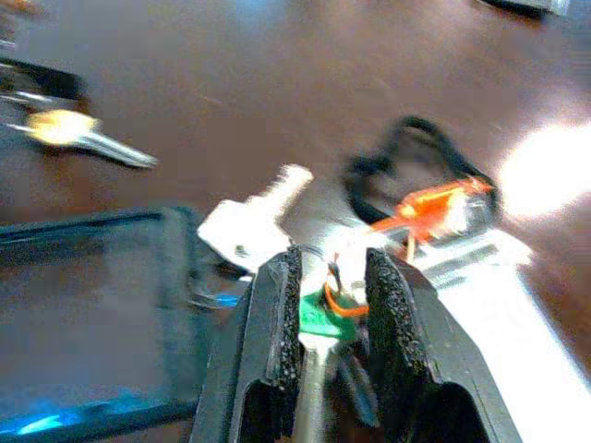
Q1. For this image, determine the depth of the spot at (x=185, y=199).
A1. From the viewpoint of this photo, the spot at (x=185, y=199) is 16.4 centimetres away.

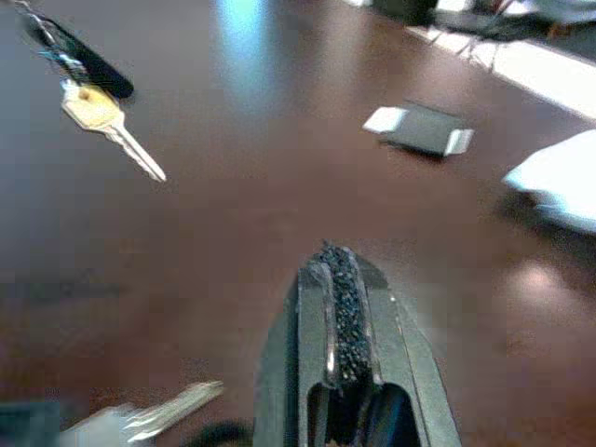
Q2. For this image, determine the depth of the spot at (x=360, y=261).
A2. From the viewpoint of this photo, the spot at (x=360, y=261) is 9.8 centimetres away.

